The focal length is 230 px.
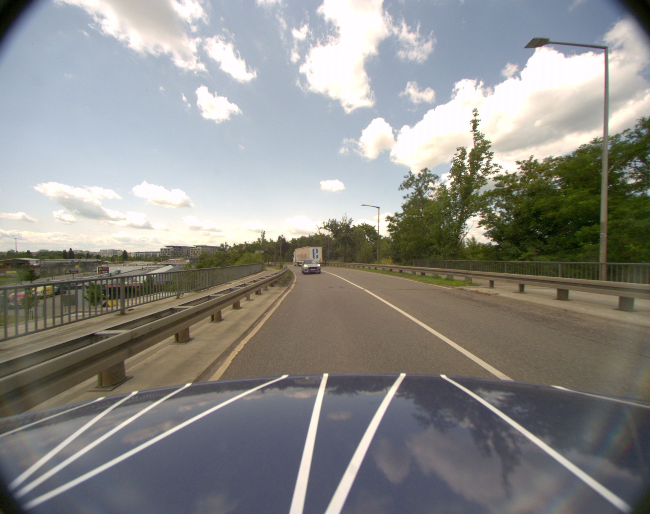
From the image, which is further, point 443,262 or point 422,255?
point 422,255

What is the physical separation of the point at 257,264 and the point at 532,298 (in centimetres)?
2031

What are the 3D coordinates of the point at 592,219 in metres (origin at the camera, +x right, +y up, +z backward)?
(12.61, 1.91, -10.83)

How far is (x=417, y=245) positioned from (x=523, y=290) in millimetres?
15499

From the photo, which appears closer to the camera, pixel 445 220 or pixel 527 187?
pixel 445 220

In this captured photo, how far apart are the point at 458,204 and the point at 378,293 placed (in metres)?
9.89

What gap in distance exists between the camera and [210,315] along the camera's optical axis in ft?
14.8

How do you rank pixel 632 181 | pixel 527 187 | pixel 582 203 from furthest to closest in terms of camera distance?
pixel 527 187
pixel 632 181
pixel 582 203

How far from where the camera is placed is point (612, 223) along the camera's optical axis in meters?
9.83

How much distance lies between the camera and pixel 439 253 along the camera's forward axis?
67.8 ft

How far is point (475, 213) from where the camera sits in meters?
15.6

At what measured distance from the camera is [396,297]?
29.7ft

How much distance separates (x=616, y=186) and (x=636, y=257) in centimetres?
745

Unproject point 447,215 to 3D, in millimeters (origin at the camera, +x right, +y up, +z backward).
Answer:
(8526, 3056, -16054)

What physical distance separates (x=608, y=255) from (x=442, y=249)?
939 cm

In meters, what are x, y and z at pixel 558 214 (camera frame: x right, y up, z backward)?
(11.62, 2.25, -11.41)

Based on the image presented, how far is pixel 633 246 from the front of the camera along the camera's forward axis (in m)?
7.51

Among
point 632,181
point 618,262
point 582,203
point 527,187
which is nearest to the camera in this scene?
point 618,262

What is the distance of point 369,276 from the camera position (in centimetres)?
1834

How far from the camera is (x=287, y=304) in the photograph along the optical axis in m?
8.50

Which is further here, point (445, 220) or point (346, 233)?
point (346, 233)

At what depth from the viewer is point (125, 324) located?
219 inches

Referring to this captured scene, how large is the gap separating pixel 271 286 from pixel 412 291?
695 centimetres
